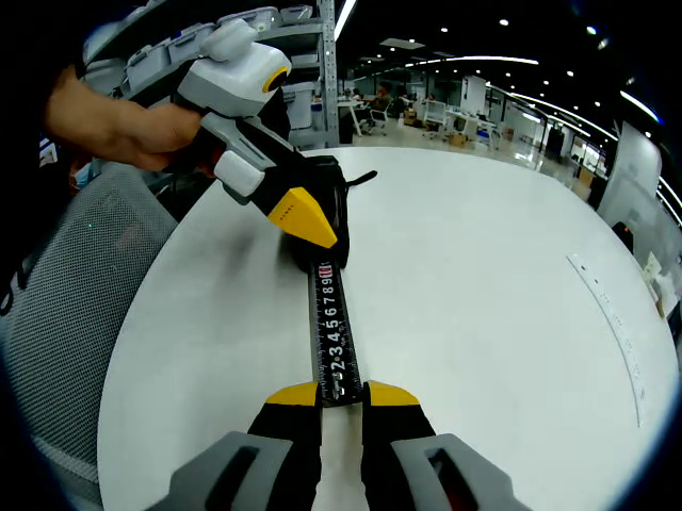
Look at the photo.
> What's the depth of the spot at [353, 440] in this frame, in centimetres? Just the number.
10.3
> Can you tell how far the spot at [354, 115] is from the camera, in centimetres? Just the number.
307.3
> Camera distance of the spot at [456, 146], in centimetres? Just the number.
331.1
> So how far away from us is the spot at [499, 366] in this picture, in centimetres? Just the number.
12.7
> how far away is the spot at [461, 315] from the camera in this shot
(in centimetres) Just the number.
16.1
